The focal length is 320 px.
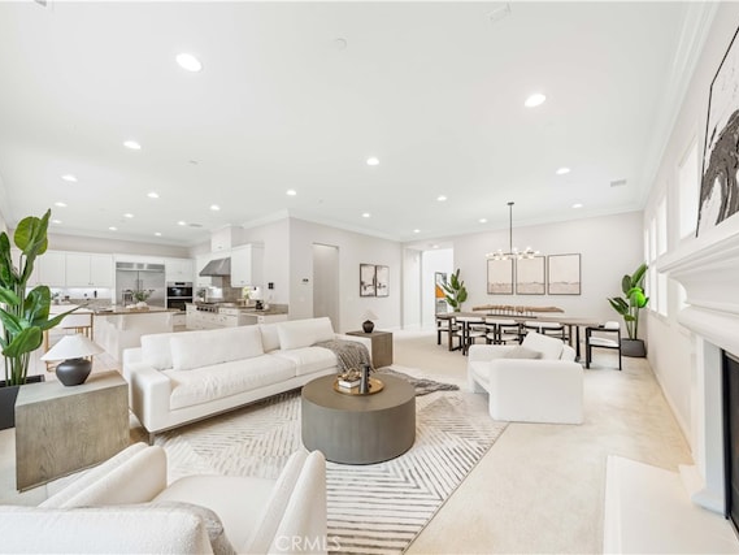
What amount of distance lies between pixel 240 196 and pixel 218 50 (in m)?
3.71

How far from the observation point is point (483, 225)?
7.97 metres

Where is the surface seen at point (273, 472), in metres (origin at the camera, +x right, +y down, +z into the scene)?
(-0.69, 1.38, 2.22)

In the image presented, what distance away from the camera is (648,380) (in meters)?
4.36

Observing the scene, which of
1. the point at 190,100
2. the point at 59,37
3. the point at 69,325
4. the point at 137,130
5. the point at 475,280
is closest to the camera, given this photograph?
the point at 59,37

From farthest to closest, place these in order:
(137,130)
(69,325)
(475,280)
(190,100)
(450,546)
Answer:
1. (475,280)
2. (69,325)
3. (137,130)
4. (190,100)
5. (450,546)

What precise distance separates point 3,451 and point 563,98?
5460 millimetres

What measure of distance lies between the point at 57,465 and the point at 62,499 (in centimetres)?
175

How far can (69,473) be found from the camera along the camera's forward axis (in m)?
2.14

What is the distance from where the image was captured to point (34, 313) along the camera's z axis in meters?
2.62

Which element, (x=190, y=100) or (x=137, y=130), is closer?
(x=190, y=100)

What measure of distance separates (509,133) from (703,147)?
5.18 feet

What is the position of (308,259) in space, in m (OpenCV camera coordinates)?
(-1.37, -0.41, 7.00)

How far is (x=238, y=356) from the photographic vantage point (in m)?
3.51

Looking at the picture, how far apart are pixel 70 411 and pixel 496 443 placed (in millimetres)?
3198

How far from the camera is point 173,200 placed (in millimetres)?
5807

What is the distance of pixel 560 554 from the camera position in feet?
5.20

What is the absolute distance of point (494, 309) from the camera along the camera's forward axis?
6.81m

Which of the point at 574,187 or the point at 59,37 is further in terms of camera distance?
the point at 574,187

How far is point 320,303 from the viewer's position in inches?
301

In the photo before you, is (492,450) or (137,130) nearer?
(492,450)

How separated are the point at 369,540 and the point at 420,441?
1106 millimetres

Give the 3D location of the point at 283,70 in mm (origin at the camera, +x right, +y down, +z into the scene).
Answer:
(-655, -1564, 2381)
